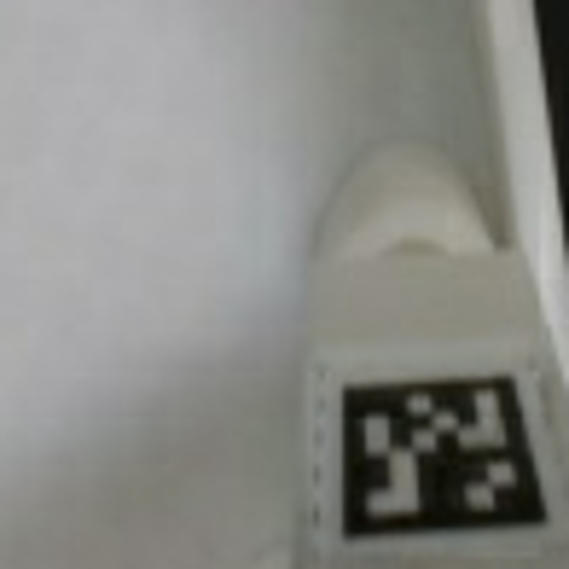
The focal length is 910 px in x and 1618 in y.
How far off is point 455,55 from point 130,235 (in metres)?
0.059

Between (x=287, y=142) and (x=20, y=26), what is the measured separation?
0.148 feet

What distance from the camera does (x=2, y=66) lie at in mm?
163

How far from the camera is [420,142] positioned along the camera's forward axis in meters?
0.158

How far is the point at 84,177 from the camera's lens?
16.5cm

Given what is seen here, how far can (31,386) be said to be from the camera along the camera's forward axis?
17.2 cm

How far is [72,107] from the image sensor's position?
16.3 centimetres

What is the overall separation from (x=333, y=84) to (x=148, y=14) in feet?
0.104

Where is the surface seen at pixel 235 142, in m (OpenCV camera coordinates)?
(-0.008, -0.014, 0.162)

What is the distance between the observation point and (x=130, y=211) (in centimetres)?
16.5

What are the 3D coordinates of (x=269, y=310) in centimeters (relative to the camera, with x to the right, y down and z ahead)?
(-0.3, 0.3, 16.6)

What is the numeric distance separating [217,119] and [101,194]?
2.2 cm

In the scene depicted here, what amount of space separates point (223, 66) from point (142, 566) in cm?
5.5

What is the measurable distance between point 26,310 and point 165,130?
0.031 meters

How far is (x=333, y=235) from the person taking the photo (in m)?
0.155

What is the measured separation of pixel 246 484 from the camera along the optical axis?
17.1cm

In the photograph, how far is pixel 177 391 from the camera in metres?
0.170

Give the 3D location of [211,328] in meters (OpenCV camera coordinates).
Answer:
(-0.013, 0.004, 0.167)
